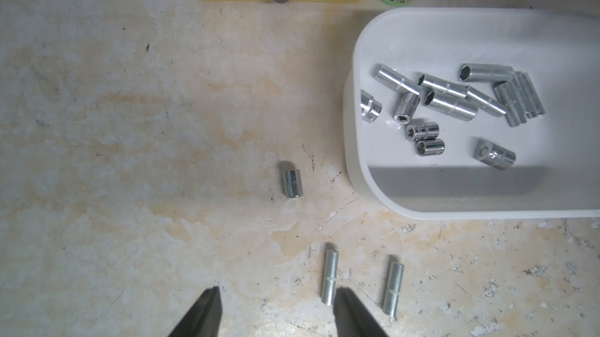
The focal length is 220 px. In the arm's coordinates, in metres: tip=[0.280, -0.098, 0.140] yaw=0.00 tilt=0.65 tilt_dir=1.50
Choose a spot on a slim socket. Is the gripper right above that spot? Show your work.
Slim socket: pixel (433, 83)
Going straight down, the gripper lands at: (276, 251)
Offset right in the picture ~ 0.166 m
Offset up in the picture ~ 0.162 m
Picture right, in the arm's axes = (cos(yaw), sin(yaw)) = (cos(0.00), sin(0.00)) = (1.000, 0.000)
Picture up, in the arm's axes = (-sin(yaw), cos(yaw)) = (0.000, 1.000)
Move = offset right * picture right + offset up * picture up = 0.166 * (1.000, 0.000) + 0.162 * (0.000, 1.000) = (0.166, 0.162) m
New position = tip + move = (0.280, -0.098) + (0.166, 0.162) = (0.446, 0.064) m
Distance to move = sqrt(0.166**2 + 0.162**2) = 0.232 m
Lined up (within 0.02 m)? 0.232 >= 0.02, so no
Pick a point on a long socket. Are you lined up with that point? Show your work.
Long socket: pixel (328, 290)
Going straight down, the gripper lands at: (276, 251)
Offset right in the picture ~ 0.050 m
Offset up in the picture ~ -0.035 m
Picture right, in the arm's axes = (cos(yaw), sin(yaw)) = (cos(0.00), sin(0.00)) = (1.000, 0.000)
Picture up, in the arm's axes = (-sin(yaw), cos(yaw)) = (0.000, 1.000)
Move = offset right * picture right + offset up * picture up = 0.050 * (1.000, 0.000) + (-0.035) * (0.000, 1.000) = (0.050, -0.035) m
New position = tip + move = (0.280, -0.098) + (0.050, -0.035) = (0.330, -0.133) m
Distance to move = sqrt(0.050**2 + (-0.035)**2) = 0.061 m
Lined up (within 0.02 m)? 0.061 >= 0.02, so no
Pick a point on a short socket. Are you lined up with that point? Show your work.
Short socket: pixel (422, 131)
Going straight down, the gripper lands at: (276, 251)
Offset right in the picture ~ 0.151 m
Offset up in the picture ~ 0.113 m
Picture right, in the arm's axes = (cos(yaw), sin(yaw)) = (cos(0.00), sin(0.00)) = (1.000, 0.000)
Picture up, in the arm's axes = (-sin(yaw), cos(yaw)) = (0.000, 1.000)
Move = offset right * picture right + offset up * picture up = 0.151 * (1.000, 0.000) + 0.113 * (0.000, 1.000) = (0.151, 0.113) m
New position = tip + move = (0.280, -0.098) + (0.151, 0.113) = (0.431, 0.015) m
Distance to move = sqrt(0.151**2 + 0.113**2) = 0.189 m
Lined up (within 0.02 m)? 0.189 >= 0.02, so no
